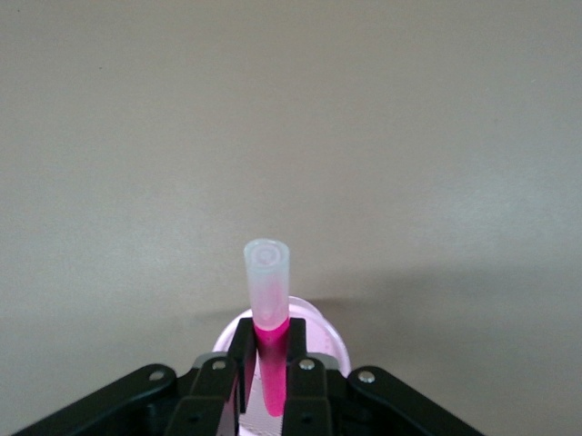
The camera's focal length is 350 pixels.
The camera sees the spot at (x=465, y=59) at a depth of 35.3 centimetres.
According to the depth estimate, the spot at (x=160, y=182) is 33.9 centimetres from the camera.
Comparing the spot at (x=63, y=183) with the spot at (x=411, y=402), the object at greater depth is the spot at (x=63, y=183).
